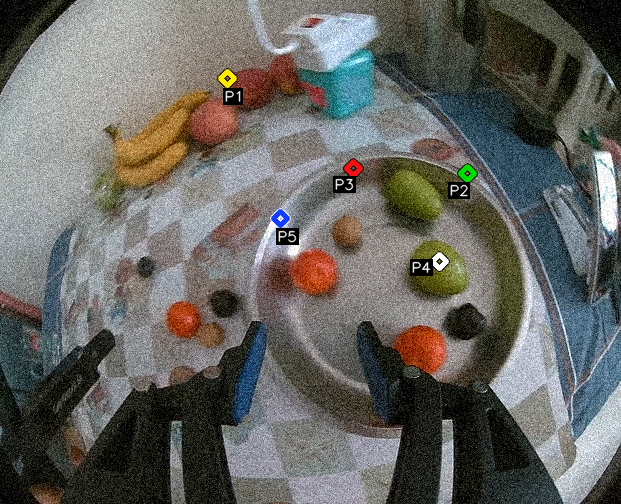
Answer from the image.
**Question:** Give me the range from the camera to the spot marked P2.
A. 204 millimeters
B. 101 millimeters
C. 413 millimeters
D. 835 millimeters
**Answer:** A. 204 millimeters

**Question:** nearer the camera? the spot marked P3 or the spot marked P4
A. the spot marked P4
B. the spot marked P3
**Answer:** A. the spot marked P4

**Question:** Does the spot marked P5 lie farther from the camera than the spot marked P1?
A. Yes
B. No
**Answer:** B. No

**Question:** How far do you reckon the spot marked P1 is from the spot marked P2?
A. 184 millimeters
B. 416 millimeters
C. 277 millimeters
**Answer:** B. 416 millimeters

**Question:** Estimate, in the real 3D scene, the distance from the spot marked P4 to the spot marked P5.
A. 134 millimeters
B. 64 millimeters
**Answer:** A. 134 millimeters

